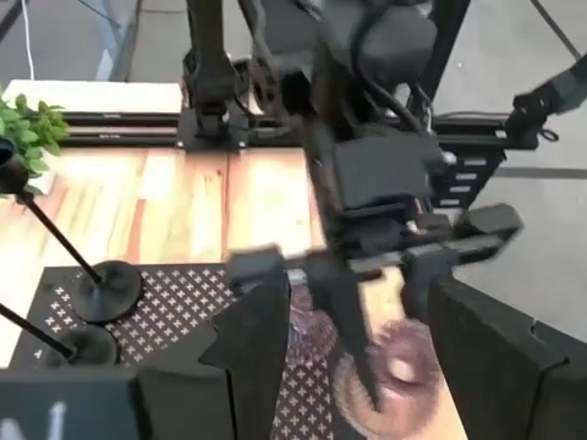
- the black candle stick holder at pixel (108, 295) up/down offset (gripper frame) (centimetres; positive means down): +14.0
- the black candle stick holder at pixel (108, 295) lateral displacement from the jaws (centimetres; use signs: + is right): -22.2
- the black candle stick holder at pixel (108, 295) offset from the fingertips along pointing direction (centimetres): 23.9
